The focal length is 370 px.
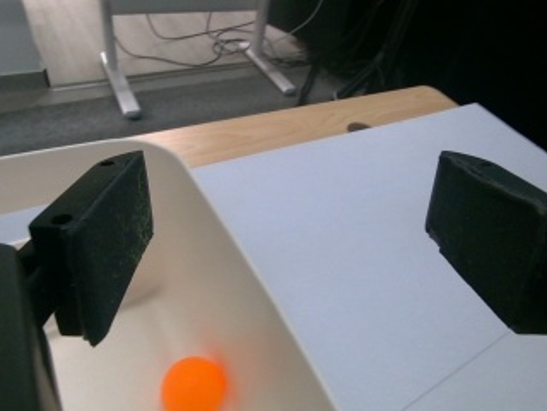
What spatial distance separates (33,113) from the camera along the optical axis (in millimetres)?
1453

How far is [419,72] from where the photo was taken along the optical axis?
158.6 centimetres

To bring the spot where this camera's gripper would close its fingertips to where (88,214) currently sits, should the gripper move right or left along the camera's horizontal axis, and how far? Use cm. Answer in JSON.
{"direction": "left", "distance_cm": 3.9}

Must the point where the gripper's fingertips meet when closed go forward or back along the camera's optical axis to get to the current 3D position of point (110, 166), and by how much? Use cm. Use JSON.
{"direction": "back", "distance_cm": 1.7}

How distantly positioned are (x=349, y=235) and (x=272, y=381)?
0.232m

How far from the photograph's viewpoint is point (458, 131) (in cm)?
58.9

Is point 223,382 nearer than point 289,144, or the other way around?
point 223,382

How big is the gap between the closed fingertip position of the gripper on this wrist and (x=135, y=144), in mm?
136

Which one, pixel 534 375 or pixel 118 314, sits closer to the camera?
pixel 118 314

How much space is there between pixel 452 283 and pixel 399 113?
1.168ft

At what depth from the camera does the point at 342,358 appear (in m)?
0.298

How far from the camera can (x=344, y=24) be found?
72.15 inches

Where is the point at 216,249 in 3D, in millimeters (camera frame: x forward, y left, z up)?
(195, 30, -23)

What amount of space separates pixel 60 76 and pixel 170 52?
58.7 centimetres

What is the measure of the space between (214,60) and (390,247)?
6.235 feet

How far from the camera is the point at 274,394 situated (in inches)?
7.15

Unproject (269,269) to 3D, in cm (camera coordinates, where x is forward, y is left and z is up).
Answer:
(34.3, 0.4, -5.9)

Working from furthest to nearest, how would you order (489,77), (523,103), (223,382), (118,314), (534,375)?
(489,77) > (523,103) > (534,375) > (118,314) > (223,382)

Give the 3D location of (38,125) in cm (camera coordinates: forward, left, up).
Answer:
(141.0, 91.1, 30.8)

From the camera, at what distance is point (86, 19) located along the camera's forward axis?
2.084 metres

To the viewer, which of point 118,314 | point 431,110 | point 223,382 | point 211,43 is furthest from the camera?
point 211,43

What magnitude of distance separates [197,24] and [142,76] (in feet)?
2.441

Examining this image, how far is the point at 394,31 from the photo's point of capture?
60.47 inches

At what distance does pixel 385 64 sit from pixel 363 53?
261mm

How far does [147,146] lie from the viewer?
21.1 cm

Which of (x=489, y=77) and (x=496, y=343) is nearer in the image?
(x=496, y=343)

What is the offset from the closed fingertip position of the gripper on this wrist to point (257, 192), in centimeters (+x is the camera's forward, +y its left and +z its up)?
(30.2, 2.1, 1.0)
